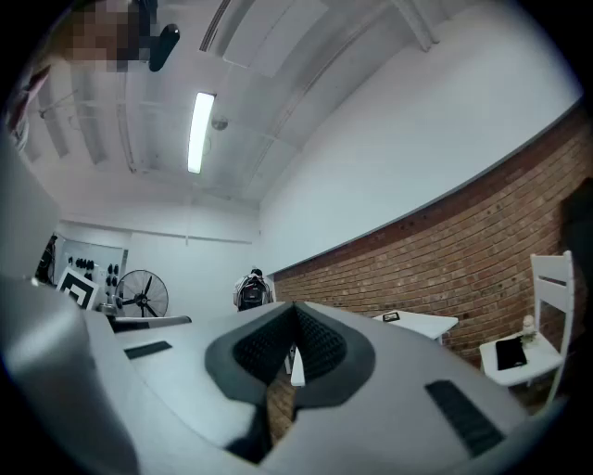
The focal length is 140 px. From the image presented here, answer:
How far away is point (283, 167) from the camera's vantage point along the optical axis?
7.945ft

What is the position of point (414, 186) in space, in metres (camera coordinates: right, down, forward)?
(0.862, -0.345, 0.798)

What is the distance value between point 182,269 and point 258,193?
6.996 ft

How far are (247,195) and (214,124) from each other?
1.80m

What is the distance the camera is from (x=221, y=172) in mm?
2380

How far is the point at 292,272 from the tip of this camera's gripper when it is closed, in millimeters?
2145

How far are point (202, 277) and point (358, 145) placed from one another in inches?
114.85

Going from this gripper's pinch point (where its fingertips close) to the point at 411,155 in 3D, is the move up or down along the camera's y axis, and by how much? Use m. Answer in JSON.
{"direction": "up", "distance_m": 0.653}

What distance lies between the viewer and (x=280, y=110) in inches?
60.48

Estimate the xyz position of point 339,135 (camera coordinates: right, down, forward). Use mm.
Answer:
(528, -1171, 1428)

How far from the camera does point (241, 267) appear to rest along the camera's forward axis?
99.57 inches

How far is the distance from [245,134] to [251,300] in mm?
2294

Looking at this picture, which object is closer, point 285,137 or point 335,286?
point 335,286

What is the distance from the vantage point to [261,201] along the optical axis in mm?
3239

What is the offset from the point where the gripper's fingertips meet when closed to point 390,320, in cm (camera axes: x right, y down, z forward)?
(62.4, 51.1, 60.8)

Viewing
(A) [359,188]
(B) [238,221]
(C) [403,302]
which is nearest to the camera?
(C) [403,302]

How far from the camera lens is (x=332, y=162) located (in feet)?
4.91

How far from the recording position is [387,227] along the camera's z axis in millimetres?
1073

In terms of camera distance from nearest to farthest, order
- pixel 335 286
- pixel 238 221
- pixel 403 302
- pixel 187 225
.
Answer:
pixel 403 302
pixel 335 286
pixel 187 225
pixel 238 221

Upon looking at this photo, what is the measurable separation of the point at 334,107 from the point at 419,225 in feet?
5.93

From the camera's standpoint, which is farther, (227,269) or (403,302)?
(227,269)

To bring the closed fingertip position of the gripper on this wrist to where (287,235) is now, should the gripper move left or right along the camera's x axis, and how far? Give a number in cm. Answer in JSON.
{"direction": "left", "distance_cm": 11.2}

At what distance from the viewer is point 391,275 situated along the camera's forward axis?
3.267 ft

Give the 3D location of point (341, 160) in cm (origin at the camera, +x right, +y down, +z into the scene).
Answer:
(50.4, -79.9, 138.7)

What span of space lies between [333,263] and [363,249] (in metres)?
0.41

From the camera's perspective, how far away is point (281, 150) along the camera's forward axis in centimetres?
209.3
